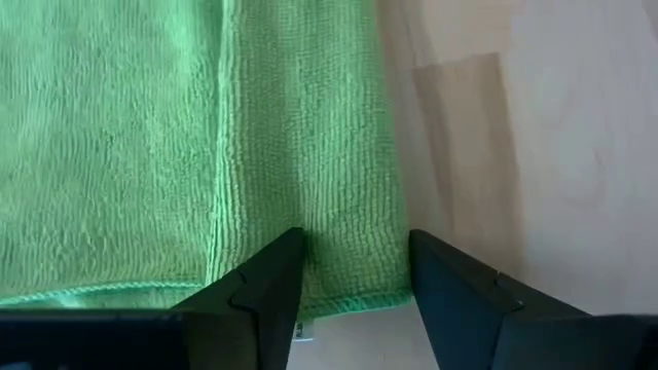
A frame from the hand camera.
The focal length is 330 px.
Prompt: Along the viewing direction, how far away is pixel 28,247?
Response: Roughly 121 mm from the viewpoint.

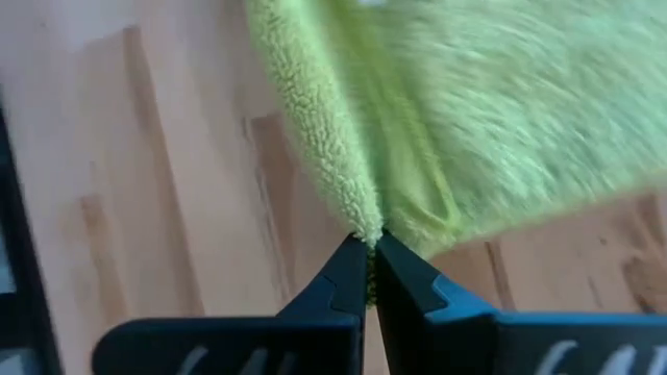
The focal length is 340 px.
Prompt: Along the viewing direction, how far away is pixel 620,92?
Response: Roughly 99 mm from the viewpoint.

